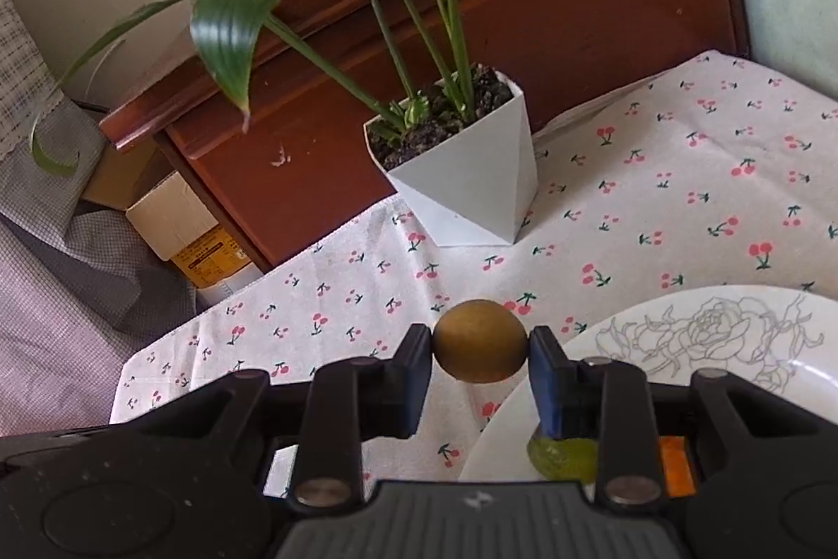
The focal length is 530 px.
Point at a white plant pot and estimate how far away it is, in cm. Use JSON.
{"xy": [470, 189], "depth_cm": 28.8}
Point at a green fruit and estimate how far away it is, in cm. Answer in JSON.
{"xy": [560, 461], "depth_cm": 17.3}
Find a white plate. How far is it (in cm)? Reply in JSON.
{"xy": [811, 349], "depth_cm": 17.7}
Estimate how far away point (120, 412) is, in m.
0.323
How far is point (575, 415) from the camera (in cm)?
9.6
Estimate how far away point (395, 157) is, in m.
0.283
